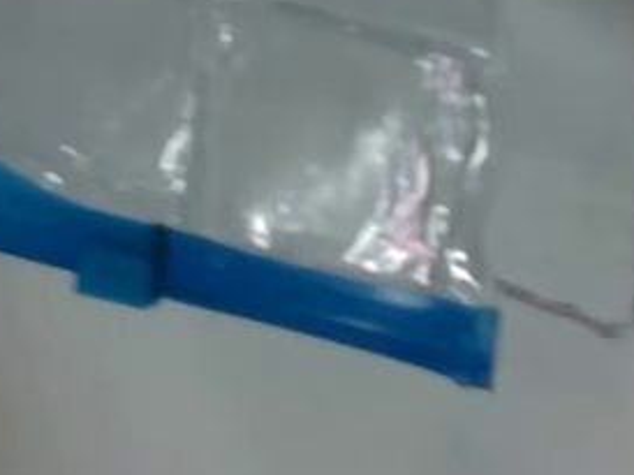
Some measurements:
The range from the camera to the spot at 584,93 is 7.5 inches.
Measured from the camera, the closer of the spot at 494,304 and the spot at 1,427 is the spot at 494,304.
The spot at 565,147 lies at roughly 7.6 inches from the camera.
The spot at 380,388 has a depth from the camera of 8.8 inches.
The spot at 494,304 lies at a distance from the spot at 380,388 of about 1.1 inches.
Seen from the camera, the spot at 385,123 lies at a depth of 8.3 inches.
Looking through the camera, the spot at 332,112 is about 8.5 inches away.
